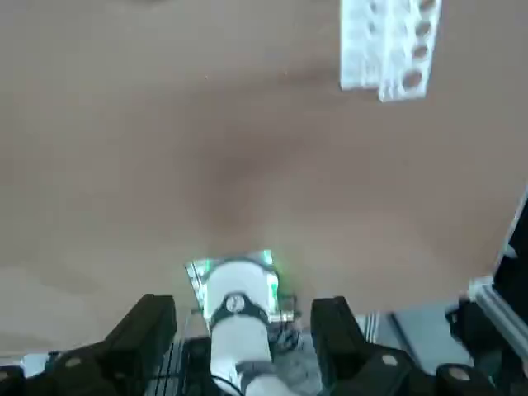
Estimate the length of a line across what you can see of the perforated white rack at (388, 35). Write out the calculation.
Physical span ~ 13.7 cm
Edge pixels: (341, 50), (433, 50)
Span in pixels = 433 - 341 = 92 px
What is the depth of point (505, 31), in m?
0.518
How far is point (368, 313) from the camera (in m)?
0.881
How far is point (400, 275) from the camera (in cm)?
81.2
